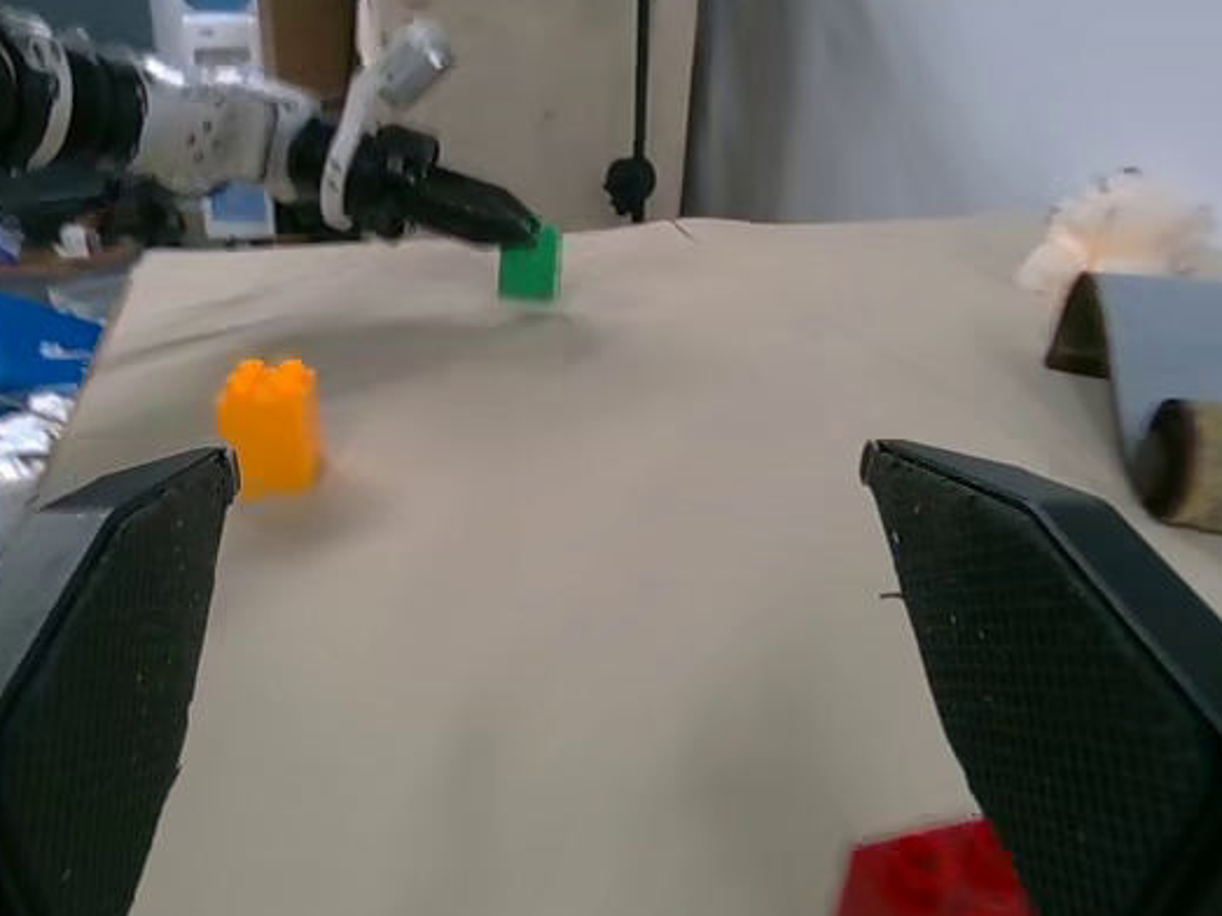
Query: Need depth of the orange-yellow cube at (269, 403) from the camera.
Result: It's roughly 32.7 cm from the lens.
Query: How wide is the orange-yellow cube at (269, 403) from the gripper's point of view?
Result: I'd estimate 3.5 cm.
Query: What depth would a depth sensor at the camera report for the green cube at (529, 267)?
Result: It's about 52.8 cm away.
